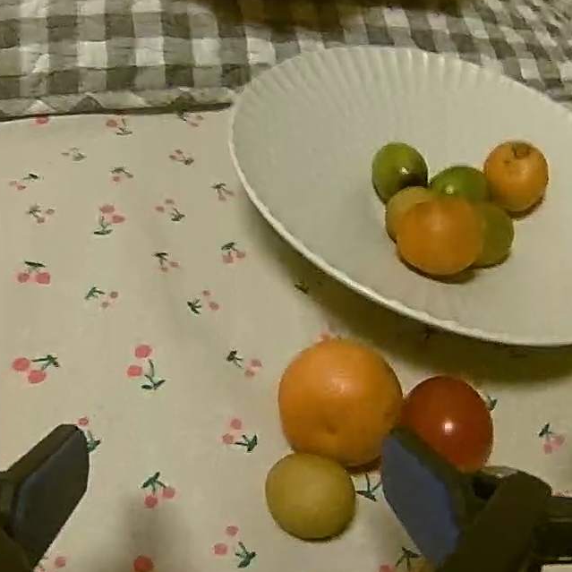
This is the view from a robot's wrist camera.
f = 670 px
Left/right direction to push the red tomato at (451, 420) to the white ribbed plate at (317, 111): left.
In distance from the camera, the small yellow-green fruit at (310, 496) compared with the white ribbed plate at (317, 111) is closer.
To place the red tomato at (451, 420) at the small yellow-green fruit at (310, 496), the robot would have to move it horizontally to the left in the image.
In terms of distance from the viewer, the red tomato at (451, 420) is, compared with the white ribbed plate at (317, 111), closer.
